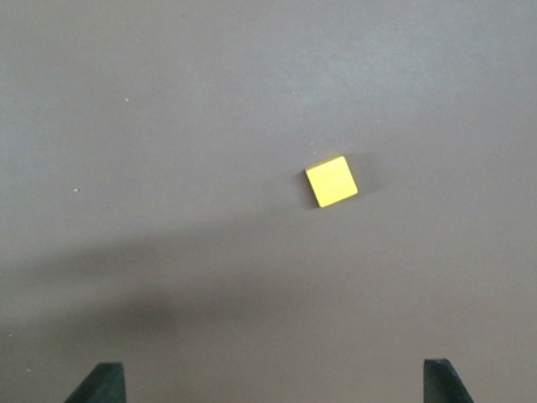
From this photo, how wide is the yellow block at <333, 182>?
Somewhere near 0.053 metres.
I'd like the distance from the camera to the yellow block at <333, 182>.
Estimated at 0.661 metres.
